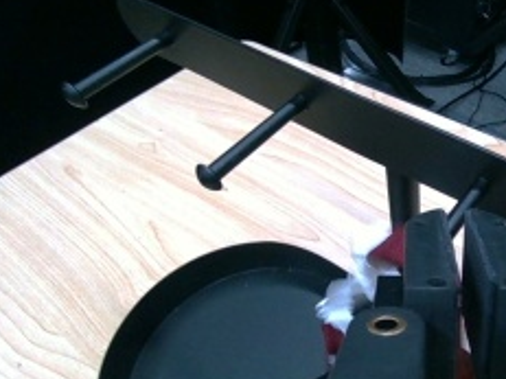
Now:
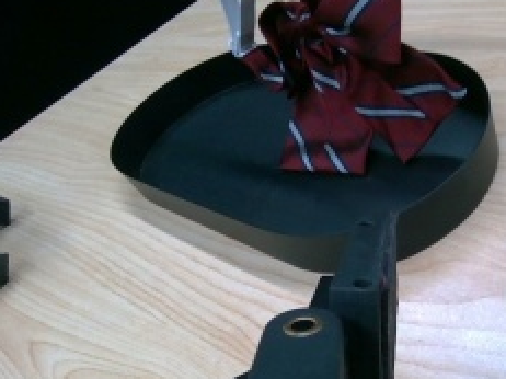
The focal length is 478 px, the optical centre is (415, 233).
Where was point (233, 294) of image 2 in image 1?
out of view
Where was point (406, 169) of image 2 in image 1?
out of view
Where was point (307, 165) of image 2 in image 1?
out of view
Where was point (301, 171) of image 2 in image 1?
out of view
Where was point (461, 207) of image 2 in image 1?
out of view
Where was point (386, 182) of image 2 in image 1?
out of view
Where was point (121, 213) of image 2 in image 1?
out of view
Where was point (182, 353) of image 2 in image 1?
out of view
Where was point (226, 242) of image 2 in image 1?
out of view
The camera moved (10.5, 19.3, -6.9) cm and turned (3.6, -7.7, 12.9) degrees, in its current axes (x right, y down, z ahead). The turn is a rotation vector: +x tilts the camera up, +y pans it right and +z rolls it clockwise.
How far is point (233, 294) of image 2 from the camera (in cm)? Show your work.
Match in image 1: out of view, so can't triangulate
Estimated depth ≈ 25.1 cm
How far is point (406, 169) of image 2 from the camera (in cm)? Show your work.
Match in image 1: out of view, so can't triangulate
Estimated depth ≈ 27.4 cm
